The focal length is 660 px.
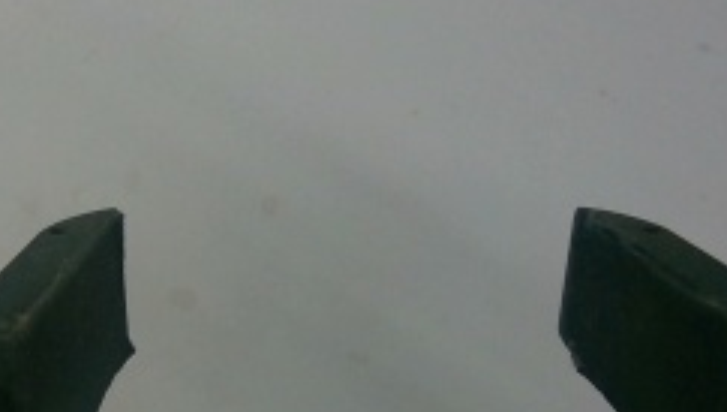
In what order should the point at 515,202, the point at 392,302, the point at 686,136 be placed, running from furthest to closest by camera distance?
1. the point at 686,136
2. the point at 515,202
3. the point at 392,302

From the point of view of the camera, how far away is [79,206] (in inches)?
8.22

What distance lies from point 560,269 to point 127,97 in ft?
0.530

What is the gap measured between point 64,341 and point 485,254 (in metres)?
0.171

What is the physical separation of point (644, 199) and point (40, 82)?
0.722ft

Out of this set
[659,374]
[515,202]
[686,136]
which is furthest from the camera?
[686,136]

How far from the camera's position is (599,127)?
0.253m

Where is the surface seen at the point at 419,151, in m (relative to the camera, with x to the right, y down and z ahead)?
(0.019, -0.019, 0.237)

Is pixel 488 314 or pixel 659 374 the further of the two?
pixel 488 314

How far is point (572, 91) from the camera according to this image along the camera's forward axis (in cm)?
25.8

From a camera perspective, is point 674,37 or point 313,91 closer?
point 313,91

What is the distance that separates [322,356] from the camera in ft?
0.671

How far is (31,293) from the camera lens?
0.070m

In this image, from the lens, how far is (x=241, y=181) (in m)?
0.221

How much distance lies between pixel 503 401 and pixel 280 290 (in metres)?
0.077

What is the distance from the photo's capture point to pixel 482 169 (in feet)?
0.783

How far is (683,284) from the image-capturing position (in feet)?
0.268

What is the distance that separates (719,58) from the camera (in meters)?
0.275

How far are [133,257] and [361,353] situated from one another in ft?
0.261

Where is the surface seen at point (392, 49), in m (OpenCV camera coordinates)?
(0.010, -0.059, 0.252)

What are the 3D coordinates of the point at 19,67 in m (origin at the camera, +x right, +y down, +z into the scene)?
(-0.125, -0.050, 0.224)
